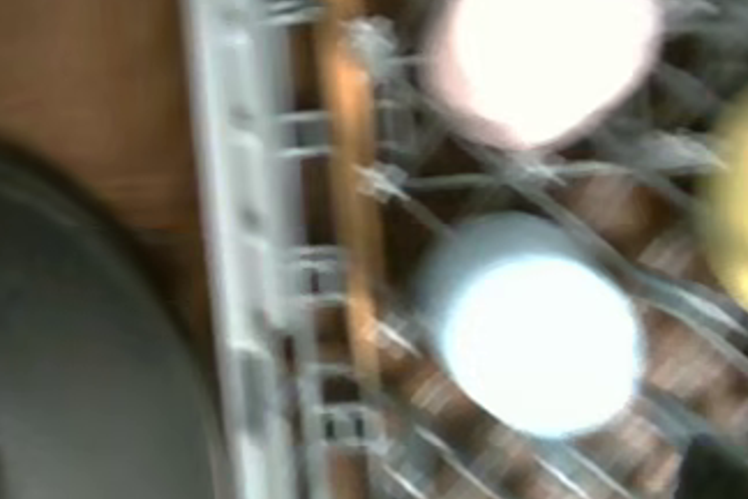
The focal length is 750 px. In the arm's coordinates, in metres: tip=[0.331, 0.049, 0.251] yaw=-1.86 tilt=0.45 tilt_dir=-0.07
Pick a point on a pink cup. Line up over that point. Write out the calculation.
Pink cup: pixel (545, 31)
Going straight down, the gripper lands at: (390, 277)
Gap right in the picture ≈ 0.051 m
Gap up in the picture ≈ 0.087 m
Picture right, in the arm's axes = (cos(yaw), sin(yaw)) = (cos(-1.86), sin(-1.86)) = (-0.285, -0.958)
Picture up, in the arm's axes = (-sin(yaw), cos(yaw)) = (0.958, -0.285)
Move = gap right × picture right + gap up × picture up = 0.051 × (-0.285, -0.958) + 0.087 × (0.958, -0.285) = (0.069, -0.074) m
New position = tip + move = (0.331, 0.049) + (0.069, -0.074) = (0.400, -0.025) m
Distance to move = √(0.069² + (-0.074)²) = 0.101 m
Lined up before the move (within 0.02 m)? 0.101 ≥ 0.02, so no
